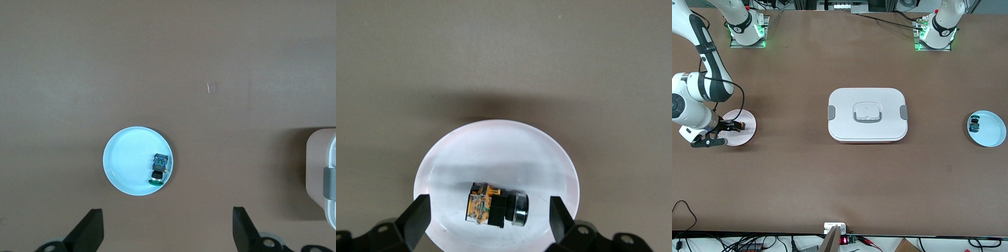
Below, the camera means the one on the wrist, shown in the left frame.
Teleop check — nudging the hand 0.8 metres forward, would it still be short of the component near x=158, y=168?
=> no
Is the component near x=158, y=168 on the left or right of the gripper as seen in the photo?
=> left
